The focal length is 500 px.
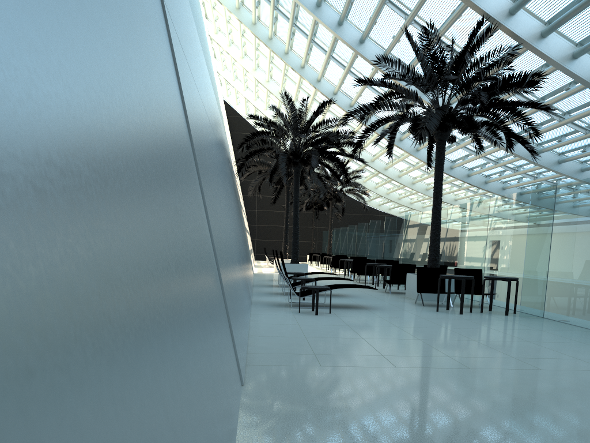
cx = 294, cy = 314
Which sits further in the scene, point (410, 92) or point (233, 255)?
point (410, 92)

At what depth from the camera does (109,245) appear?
1.30 m

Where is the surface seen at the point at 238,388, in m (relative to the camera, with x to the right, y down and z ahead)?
(-0.47, 0.61, 4.18)

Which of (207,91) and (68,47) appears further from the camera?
(207,91)

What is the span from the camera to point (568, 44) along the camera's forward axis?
12298 mm

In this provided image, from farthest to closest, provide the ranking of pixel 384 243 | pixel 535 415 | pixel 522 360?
pixel 384 243
pixel 522 360
pixel 535 415

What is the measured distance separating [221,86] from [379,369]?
40514mm

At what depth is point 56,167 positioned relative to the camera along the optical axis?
103 centimetres

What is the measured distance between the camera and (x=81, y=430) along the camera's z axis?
90 cm

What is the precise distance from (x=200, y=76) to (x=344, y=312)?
4927 mm

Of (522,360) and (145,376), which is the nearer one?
(145,376)

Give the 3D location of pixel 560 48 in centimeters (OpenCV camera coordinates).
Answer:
(651, -651, 1229)

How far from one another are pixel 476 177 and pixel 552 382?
2205 cm

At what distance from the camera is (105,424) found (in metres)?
1.02

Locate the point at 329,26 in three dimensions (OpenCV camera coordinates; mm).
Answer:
(1218, -10060, 17551)

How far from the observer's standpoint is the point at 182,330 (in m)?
2.11

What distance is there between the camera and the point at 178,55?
444 centimetres

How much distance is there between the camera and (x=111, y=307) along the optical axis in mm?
1214

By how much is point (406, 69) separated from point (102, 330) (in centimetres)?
1275

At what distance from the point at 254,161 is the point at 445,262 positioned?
447 inches

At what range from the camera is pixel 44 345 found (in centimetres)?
82

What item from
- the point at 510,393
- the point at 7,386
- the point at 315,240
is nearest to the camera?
the point at 7,386

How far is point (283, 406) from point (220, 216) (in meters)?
2.94
